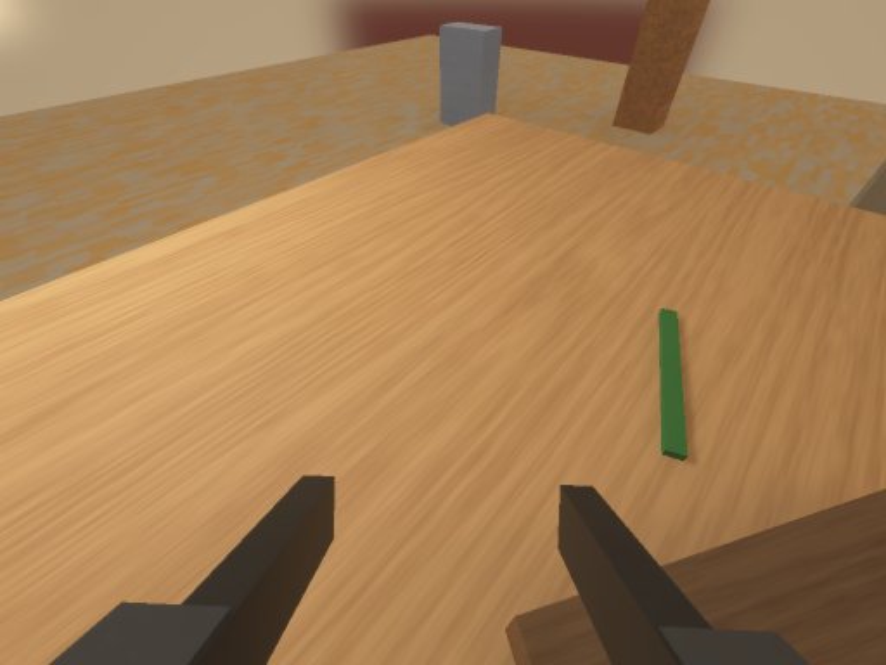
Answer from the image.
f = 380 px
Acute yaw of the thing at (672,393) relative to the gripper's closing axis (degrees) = 71
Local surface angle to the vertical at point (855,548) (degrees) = 90
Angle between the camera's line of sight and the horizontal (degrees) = 46
